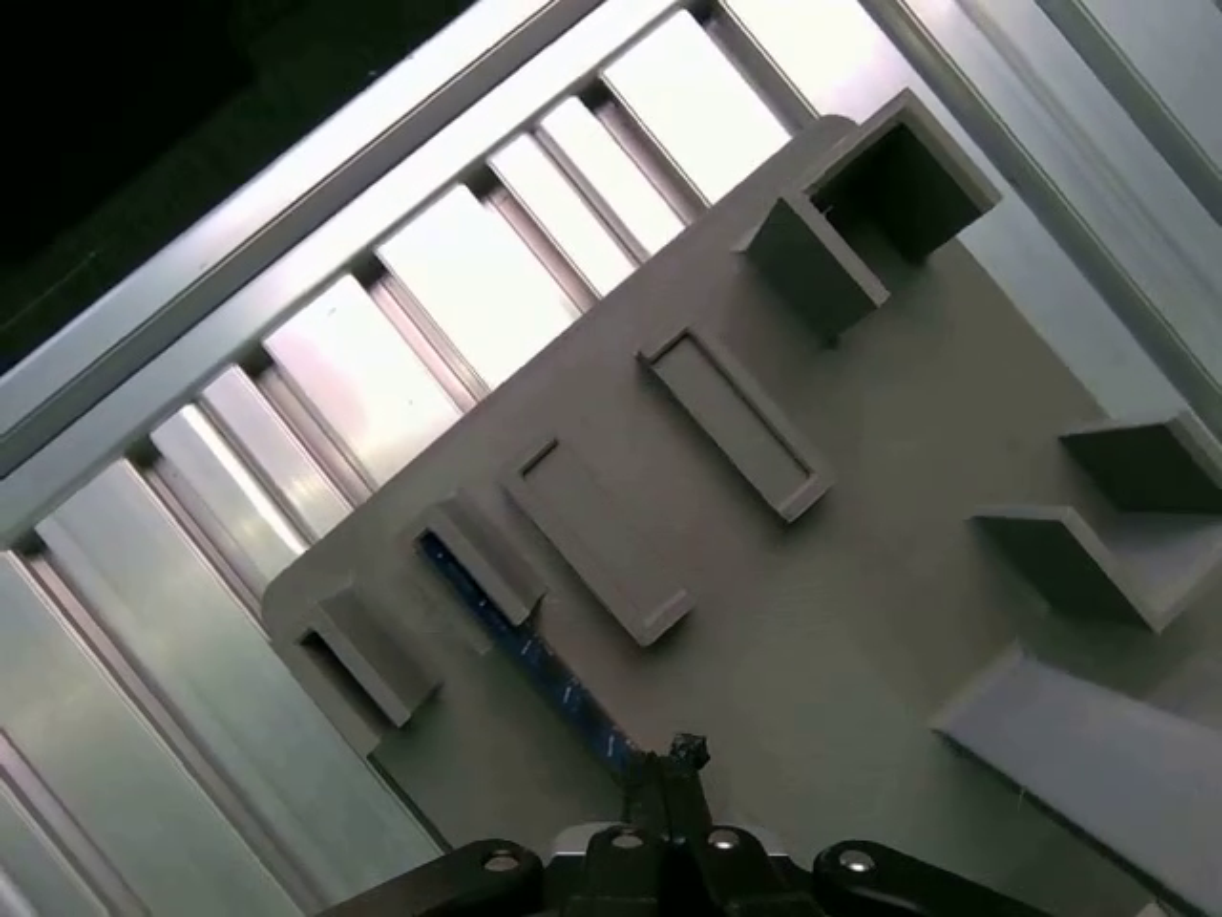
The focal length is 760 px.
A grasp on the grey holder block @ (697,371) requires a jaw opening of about 2 centimeters.
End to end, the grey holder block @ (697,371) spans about 5 centimeters.
